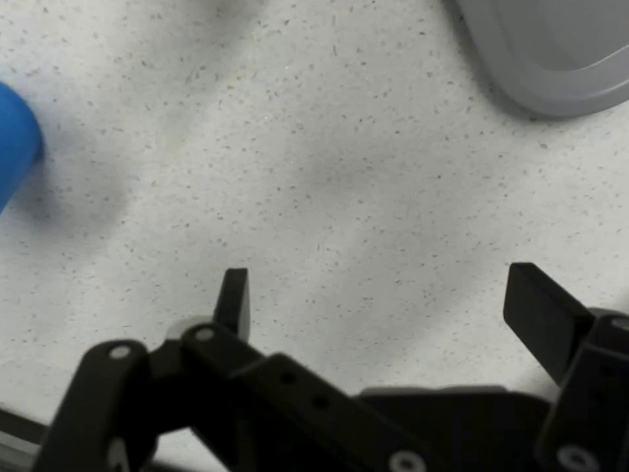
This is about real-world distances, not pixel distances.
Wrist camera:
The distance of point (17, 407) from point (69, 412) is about 357 millimeters.
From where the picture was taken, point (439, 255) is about 326 millimeters away.
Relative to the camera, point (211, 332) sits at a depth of 111 millimeters.
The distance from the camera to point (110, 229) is 292 millimeters.
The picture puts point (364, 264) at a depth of 325 millimeters.
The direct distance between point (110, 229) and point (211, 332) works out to 210 millimeters.
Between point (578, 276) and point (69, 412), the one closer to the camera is point (69, 412).
